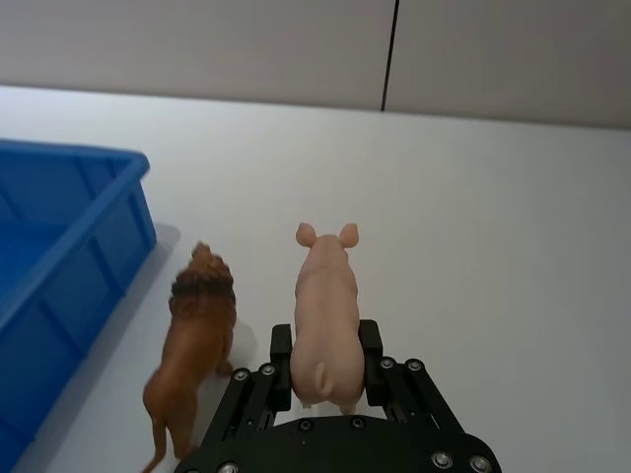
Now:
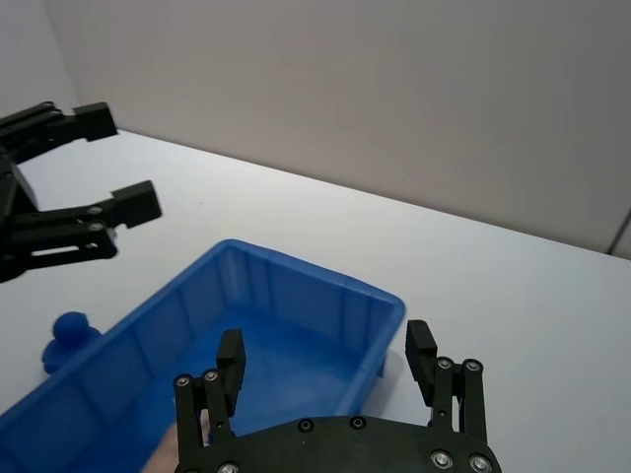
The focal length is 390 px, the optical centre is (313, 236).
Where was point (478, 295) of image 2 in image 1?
[261, 162]
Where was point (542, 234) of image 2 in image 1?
[324, 105]
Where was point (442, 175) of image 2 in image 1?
[218, 61]
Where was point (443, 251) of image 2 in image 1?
[228, 134]
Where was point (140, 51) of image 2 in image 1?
out of view
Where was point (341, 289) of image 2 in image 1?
[74, 159]
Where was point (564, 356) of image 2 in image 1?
[337, 193]
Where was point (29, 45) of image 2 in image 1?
out of view
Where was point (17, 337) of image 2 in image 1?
out of view
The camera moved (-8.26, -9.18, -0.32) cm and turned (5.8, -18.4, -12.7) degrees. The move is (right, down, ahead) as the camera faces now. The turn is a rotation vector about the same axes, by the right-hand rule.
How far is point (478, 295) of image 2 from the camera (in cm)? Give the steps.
Same point in image 1: (261, 162)
Lens distortion: small
Corrected for the turn = (261, 162) rotated by (-5.8, 18.4, 12.7) degrees = (400, 206)
Disparity in y = 206 − 295 = -89 px
Pixels from centre = 206 − 236 = -30 px
Depth = (focal length × move down − pixels from centre × move ahead) ÷ disparity = (390 × (-9.18) − (-30) × (-0.32)) ÷ (-89) = (-3580.2 − 9.6) ÷ (-89) = -3589.8 ÷ (-89) = 40.3 cm
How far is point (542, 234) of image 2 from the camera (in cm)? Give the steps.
Same point in image 1: (324, 105)
Lens distortion: small
Corrected for the turn = (324, 105) rotated by (-5.8, 18.4, 12.7) degrees = (478, 160)
Disparity in y = 160 − 234 = -74 px
Pixels from centre = 160 − 236 = -76 px
Depth = (focal length × move down − pixels from centre × move ahead) ÷ disparity = (390 × (-9.18) − (-76) × (-0.32)) ÷ (-74) = (-3580.2 − 24.32) ÷ (-74) = -3604.52 ÷ (-74) = 48.7 cm
